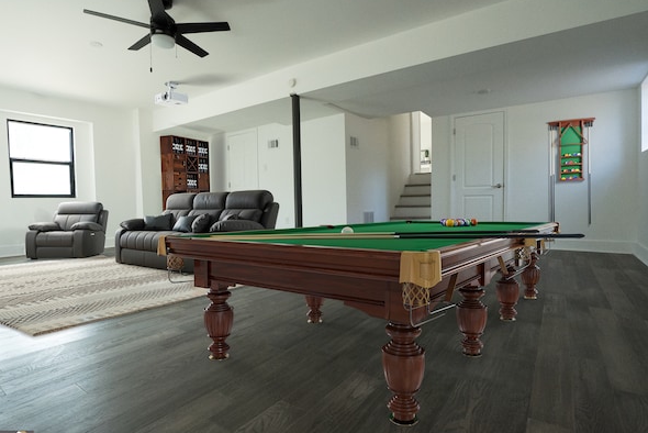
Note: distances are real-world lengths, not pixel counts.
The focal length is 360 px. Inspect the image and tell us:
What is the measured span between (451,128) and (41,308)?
6.55 meters

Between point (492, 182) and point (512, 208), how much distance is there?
1.78ft

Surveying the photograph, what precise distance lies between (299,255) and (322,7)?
3410 millimetres

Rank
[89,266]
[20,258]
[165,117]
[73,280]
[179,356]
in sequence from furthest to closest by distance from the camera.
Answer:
[165,117], [20,258], [89,266], [73,280], [179,356]

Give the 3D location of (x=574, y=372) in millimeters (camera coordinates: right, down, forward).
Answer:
(1124, 698, 1652)

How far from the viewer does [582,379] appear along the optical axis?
5.18ft

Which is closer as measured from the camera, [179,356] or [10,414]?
[10,414]

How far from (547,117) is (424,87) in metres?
2.25

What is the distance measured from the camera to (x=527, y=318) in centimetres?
245

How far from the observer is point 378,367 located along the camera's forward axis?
5.61 ft

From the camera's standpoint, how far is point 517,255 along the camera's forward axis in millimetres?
2025

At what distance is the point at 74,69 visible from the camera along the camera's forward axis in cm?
528

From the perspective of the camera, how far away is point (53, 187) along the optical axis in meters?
6.83

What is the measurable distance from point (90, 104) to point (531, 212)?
27.6ft

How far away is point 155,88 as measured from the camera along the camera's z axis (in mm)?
6254

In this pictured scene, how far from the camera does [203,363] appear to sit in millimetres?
1765

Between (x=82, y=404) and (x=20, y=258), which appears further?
(x=20, y=258)

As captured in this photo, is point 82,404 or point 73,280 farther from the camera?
point 73,280

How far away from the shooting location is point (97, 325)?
2335 millimetres

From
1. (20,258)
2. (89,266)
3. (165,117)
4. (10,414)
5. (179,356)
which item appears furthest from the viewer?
(165,117)

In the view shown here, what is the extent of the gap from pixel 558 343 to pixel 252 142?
283 inches

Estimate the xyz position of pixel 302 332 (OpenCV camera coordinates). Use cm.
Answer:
(-13, 70, 220)

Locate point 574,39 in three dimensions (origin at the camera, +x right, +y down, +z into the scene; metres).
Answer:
(2.43, -1.72, 3.61)
